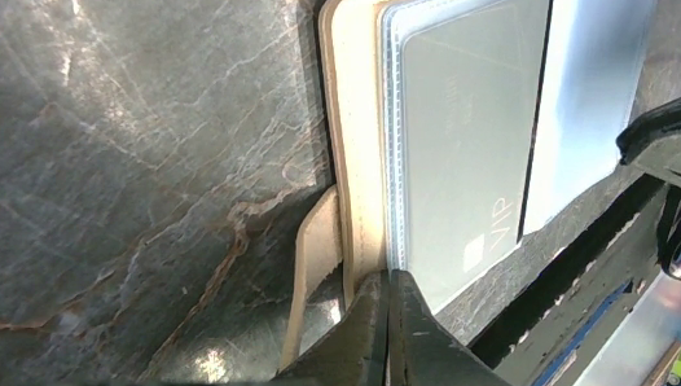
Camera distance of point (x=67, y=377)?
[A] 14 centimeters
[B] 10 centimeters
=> B
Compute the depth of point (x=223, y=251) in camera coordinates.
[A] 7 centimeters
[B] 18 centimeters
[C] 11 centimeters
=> C
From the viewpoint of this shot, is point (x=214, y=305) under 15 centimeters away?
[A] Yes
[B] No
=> A
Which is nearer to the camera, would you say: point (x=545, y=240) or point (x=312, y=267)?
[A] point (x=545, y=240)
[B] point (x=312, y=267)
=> B
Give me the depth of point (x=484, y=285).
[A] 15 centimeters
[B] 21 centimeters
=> B
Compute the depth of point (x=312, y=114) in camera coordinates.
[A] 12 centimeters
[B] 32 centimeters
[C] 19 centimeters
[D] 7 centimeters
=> A
